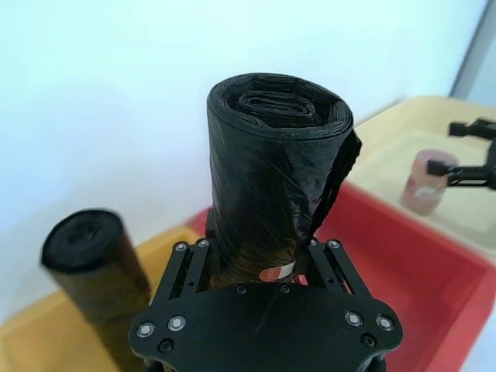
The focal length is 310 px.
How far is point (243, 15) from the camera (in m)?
0.25
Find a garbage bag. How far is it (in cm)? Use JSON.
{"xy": [271, 220], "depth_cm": 12.0}
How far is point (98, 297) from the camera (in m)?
0.18
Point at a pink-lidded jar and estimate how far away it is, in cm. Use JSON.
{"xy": [424, 189], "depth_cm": 40.3}
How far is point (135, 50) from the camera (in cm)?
21.0
